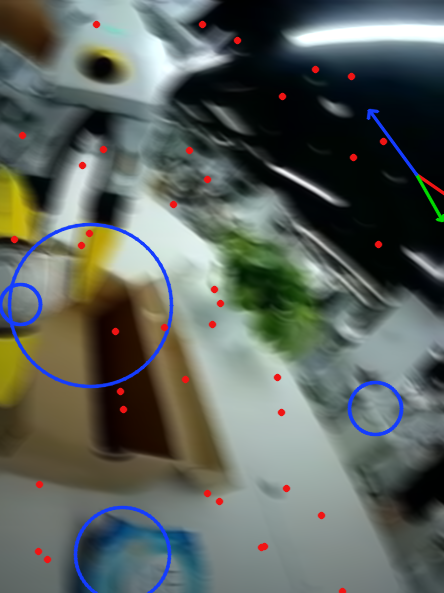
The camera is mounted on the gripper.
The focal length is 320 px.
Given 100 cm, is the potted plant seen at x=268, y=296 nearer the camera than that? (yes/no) Yes
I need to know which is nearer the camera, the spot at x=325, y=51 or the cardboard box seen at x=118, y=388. cardboard box seen at x=118, y=388
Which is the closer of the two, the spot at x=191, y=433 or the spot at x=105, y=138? spot at x=105, y=138
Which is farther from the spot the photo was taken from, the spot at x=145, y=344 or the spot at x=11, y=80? spot at x=11, y=80
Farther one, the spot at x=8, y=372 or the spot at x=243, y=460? spot at x=243, y=460
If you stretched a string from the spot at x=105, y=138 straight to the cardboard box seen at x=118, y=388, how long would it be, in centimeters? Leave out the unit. 29.7
